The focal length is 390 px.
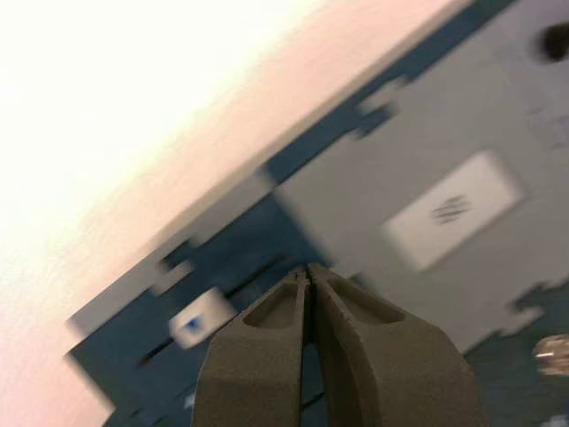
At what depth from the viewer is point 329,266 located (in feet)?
0.495

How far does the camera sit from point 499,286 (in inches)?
5.99

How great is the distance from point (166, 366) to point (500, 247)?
14.1 centimetres

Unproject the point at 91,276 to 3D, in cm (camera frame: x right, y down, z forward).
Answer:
(-7.8, 2.5, 15.4)

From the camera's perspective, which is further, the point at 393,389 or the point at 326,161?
the point at 326,161

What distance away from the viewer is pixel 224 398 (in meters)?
0.069

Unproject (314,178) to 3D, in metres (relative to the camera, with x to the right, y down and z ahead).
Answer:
(0.011, -0.013, 0.147)

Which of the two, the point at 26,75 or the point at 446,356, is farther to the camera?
the point at 26,75

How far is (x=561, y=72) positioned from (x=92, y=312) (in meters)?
0.202

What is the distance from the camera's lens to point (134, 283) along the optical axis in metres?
0.149

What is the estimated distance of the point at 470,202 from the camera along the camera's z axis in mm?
150

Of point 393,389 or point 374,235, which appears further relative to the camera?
point 374,235

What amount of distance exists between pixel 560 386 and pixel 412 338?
4.77 inches

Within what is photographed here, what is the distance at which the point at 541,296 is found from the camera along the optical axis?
0.500ft

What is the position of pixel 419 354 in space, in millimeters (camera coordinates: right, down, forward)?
(27, 28, 76)

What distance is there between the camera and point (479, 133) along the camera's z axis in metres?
0.147

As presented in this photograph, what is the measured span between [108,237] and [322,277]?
0.088m

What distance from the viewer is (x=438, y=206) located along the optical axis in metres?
0.150

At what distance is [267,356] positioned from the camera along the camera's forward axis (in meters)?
0.076

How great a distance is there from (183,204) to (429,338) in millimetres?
104

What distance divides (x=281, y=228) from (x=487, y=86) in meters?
0.094
